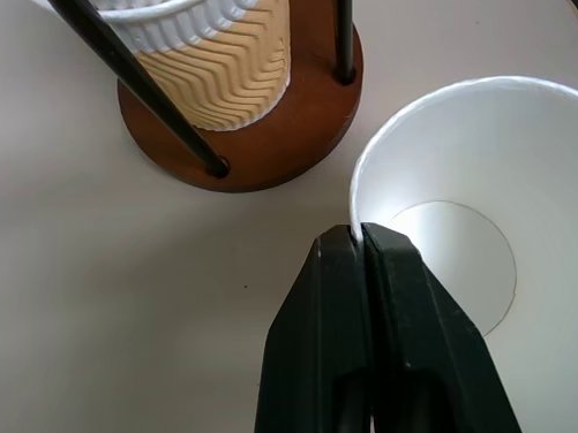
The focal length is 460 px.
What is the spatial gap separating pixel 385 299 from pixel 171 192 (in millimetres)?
146

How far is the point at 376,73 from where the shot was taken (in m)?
0.20

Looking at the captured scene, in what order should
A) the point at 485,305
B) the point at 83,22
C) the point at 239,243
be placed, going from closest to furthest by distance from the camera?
the point at 83,22
the point at 485,305
the point at 239,243

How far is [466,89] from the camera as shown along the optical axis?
0.10m

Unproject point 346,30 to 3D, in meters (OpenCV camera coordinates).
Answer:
(0.020, -0.066, 0.158)

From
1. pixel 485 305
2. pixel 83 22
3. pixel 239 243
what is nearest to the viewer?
pixel 83 22

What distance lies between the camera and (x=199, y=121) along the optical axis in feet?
0.58

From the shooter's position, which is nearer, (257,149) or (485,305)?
(485,305)

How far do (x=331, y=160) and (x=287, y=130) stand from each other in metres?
0.02

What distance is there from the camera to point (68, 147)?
0.673ft

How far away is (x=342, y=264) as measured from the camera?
0.07m

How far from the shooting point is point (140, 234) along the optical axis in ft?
0.64

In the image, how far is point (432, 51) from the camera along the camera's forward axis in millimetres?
199

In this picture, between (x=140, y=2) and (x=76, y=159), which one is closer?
(x=140, y=2)

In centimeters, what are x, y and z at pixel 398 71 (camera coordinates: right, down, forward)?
(4.9, -6.5, 19.8)

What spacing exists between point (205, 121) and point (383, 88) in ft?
0.26

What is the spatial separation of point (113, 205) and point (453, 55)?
0.16m

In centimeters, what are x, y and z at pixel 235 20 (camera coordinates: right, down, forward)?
(-1.4, -5.3, 12.1)

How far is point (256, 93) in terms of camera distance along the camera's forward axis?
166 mm

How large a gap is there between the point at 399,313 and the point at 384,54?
0.16 meters

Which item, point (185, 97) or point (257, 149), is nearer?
point (185, 97)

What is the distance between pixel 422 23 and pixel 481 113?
0.391ft

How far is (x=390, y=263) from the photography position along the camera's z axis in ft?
0.24
